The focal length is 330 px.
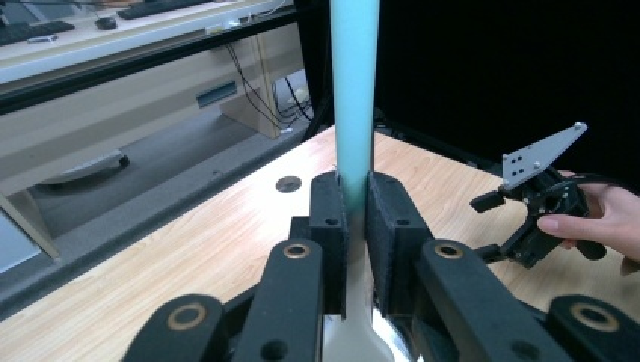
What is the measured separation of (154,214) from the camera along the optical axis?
4.984 ft

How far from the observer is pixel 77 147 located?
1270 millimetres

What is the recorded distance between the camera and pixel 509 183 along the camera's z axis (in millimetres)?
350

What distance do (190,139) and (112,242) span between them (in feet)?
2.780

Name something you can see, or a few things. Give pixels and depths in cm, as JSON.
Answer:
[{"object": "handle", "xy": [355, 91], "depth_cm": 8.4}]

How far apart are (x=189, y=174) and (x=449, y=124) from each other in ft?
4.346

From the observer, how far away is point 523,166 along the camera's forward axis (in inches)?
13.91

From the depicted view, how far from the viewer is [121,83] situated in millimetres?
1289

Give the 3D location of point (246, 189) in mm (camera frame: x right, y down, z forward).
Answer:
(-136, 17, 621)

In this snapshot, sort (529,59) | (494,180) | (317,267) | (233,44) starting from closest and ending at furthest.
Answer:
1. (317,267)
2. (494,180)
3. (529,59)
4. (233,44)

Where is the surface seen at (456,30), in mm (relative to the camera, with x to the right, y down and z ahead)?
(404, -438, 950)

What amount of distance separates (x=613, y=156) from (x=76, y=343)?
1151mm

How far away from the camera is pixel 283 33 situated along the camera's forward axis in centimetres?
171.1

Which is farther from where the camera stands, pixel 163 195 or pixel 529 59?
pixel 163 195

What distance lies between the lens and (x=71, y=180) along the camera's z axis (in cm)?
169.6

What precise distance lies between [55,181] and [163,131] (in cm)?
69.2

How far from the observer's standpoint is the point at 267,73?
68.62 inches

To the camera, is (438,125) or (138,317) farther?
(438,125)
